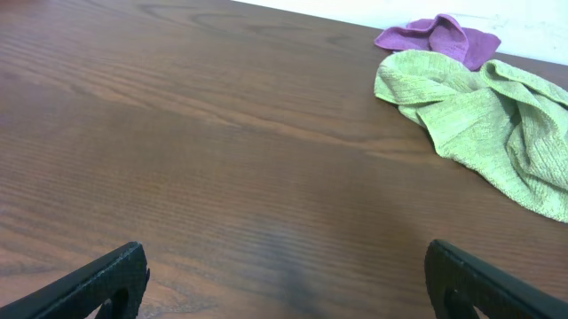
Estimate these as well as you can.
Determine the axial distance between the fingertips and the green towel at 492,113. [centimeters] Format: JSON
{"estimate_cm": 23.9}
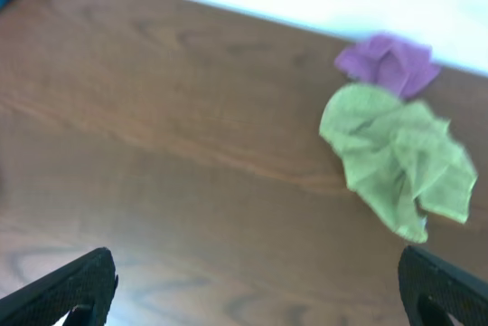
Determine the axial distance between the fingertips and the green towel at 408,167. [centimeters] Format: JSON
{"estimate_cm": 34.4}
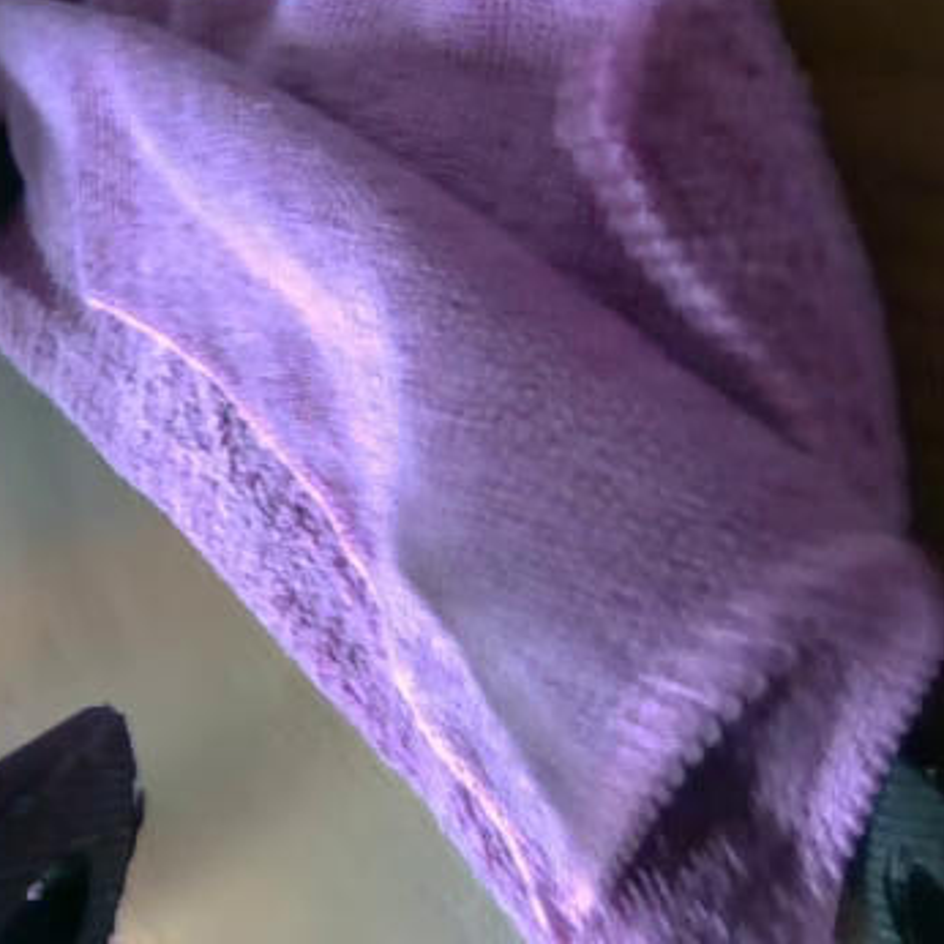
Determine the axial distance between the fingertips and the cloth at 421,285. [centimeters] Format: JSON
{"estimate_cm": 2.6}
